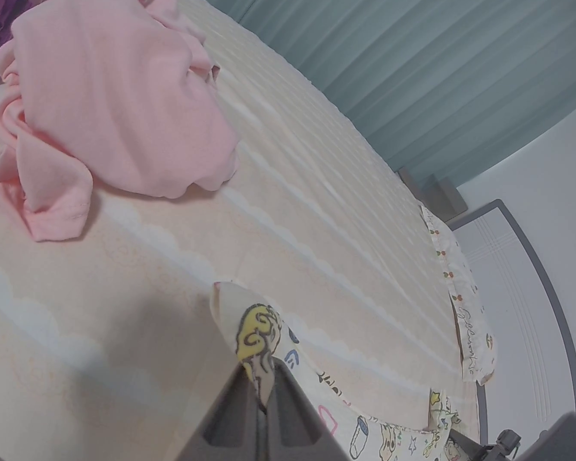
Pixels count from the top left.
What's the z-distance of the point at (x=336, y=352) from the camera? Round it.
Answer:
About 18 centimetres from the camera.
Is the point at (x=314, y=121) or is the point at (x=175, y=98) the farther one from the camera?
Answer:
The point at (x=314, y=121) is the more distant one.
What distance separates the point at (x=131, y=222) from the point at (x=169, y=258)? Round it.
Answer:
About 3 centimetres.
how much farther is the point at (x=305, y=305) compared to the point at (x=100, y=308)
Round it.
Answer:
My estimate is 10 centimetres.
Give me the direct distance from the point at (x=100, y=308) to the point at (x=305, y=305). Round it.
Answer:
Straight line: 15 centimetres.
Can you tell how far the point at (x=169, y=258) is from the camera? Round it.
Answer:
12 centimetres or so.
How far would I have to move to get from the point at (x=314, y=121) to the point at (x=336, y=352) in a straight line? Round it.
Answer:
Straight line: 47 centimetres.
